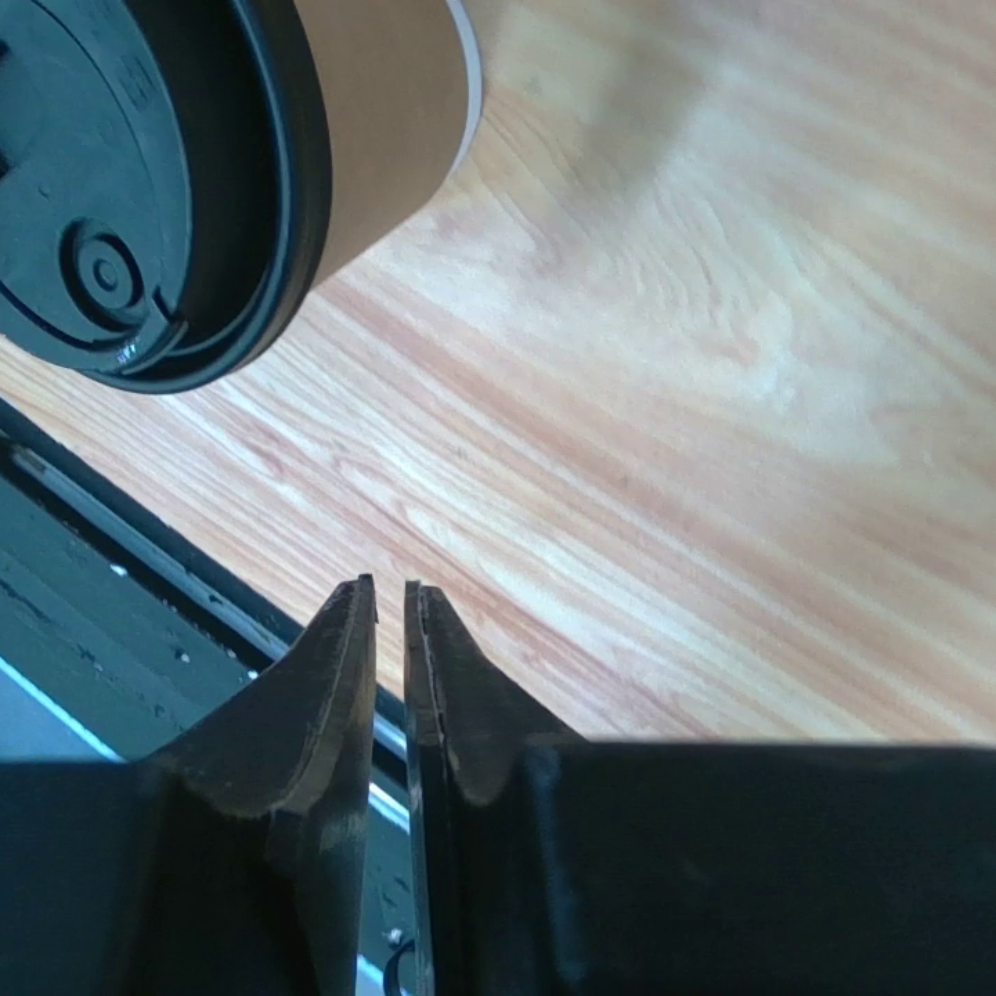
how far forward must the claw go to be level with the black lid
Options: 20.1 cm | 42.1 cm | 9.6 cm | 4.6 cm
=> 4.6 cm
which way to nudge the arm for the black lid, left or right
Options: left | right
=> left
